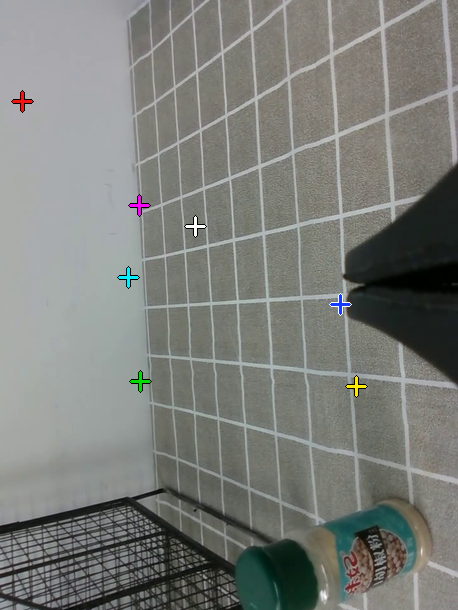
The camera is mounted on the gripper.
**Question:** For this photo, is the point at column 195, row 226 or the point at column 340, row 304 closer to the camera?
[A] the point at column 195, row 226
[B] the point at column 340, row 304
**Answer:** [B] the point at column 340, row 304

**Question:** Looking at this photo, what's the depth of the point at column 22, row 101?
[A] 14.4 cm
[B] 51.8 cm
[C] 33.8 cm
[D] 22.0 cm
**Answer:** [B] 51.8 cm

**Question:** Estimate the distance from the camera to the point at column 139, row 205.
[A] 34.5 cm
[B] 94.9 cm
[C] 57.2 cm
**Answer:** [C] 57.2 cm

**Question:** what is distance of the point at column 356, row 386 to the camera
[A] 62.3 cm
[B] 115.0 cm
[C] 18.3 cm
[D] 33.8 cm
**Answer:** [D] 33.8 cm

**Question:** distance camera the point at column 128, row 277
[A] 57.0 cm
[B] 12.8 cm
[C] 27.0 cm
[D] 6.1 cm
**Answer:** [A] 57.0 cm

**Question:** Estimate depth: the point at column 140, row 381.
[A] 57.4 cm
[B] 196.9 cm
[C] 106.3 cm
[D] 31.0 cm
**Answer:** [A] 57.4 cm

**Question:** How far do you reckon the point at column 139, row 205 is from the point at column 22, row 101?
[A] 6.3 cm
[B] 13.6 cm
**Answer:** [B] 13.6 cm

